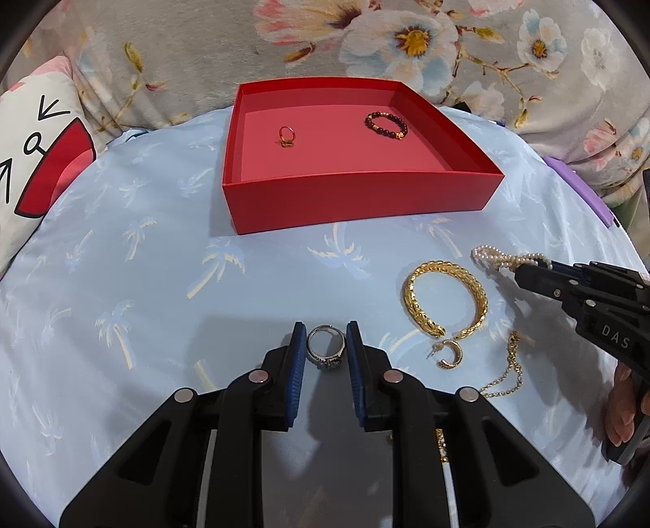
Going straight from the surface at (x=411, y=174) to the surface at (x=465, y=167) covers 0.123 meters.
The image puts the surface at (x=475, y=270) at a depth of 0.166 meters.
In terms of distance to the camera, between the red tray at (x=357, y=199) and the blue palm-print cloth at (x=252, y=285) the larger belongs to the red tray.
The estimated depth of the surface at (x=465, y=167) from the camera is 0.228 meters.
Subtracting the depth of the surface at (x=488, y=375) from that of the surface at (x=411, y=174) gives 0.046 meters.
The surface at (x=513, y=354) sits 0.122 meters from the camera.
